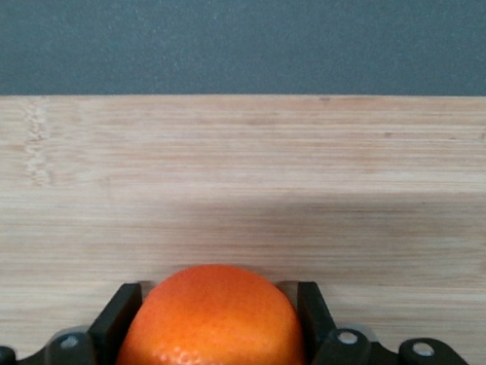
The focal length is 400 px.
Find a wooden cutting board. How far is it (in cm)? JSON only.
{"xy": [423, 208], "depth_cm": 15.1}
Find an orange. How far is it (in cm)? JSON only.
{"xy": [214, 339], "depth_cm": 11.2}
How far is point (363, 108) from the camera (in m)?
0.15
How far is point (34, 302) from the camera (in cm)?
16.1
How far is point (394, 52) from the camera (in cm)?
15.7
